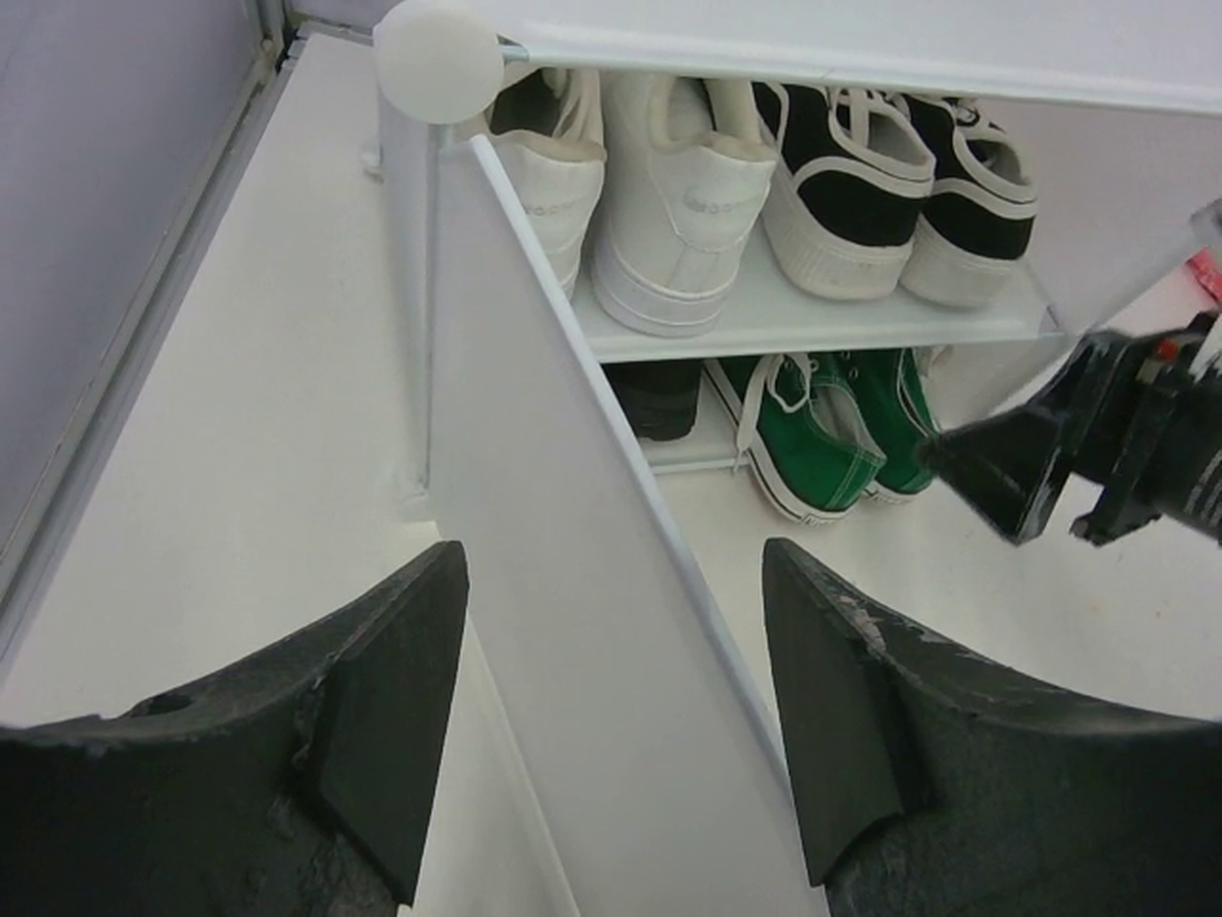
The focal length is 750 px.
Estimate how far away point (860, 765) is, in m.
0.087
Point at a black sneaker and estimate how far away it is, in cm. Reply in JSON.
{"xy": [854, 172], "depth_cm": 39.1}
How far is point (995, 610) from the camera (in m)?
0.542
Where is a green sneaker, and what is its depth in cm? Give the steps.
Position in the image: (804, 434)
Endpoints: (740, 456), (853, 399)
Size in pixels = sqrt((853 - 740)^2 + (456 - 399)^2) = 127 px
True size: about 8.8 cm
Depth = focal length * true size / size in pixels = 750 * 8.8 / 127 = 52.0 cm
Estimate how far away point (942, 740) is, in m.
0.065
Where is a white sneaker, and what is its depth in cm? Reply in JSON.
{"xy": [690, 167], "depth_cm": 31.0}
